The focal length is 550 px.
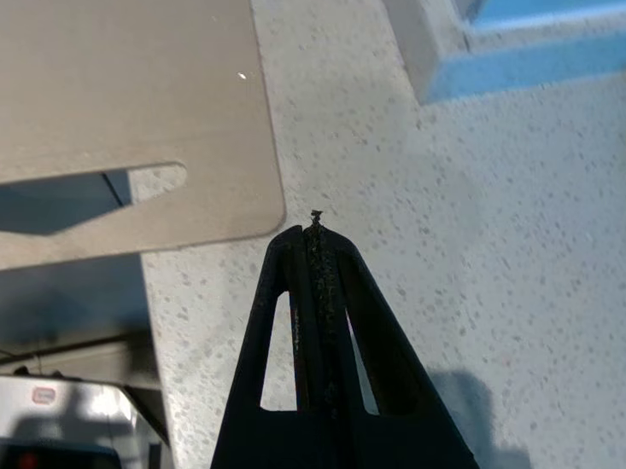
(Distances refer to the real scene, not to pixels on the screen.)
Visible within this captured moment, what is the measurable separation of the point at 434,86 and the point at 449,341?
0.139 metres

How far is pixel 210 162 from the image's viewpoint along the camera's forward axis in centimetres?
30.0

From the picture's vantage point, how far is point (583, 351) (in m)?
0.294

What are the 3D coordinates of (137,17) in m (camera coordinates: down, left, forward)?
(-0.129, 0.105, 0.324)

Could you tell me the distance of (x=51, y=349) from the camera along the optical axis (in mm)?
1057

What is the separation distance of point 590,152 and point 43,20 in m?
0.327

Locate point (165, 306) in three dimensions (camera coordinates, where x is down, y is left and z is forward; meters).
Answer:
(0.037, 0.077, 0.276)

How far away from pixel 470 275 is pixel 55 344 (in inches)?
35.48

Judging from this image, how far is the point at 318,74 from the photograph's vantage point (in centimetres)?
32.9

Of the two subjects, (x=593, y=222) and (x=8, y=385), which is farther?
(x=8, y=385)

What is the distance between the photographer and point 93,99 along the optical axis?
0.303 m

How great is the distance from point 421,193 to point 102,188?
0.576 ft

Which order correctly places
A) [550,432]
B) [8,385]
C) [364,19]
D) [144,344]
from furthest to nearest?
1. [144,344]
2. [8,385]
3. [364,19]
4. [550,432]

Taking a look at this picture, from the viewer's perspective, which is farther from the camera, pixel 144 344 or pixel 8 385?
pixel 144 344

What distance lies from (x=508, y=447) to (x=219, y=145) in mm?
215

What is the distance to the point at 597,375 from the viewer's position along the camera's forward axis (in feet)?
0.956

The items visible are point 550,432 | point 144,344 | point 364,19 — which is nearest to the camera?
point 550,432

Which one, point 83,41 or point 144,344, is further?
point 144,344

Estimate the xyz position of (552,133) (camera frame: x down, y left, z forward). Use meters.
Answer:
(-0.058, -0.136, 0.333)

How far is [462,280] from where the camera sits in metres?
0.299

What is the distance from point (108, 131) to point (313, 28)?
0.138 metres

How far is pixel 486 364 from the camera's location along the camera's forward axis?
0.286 meters

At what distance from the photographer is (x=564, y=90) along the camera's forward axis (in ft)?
1.126
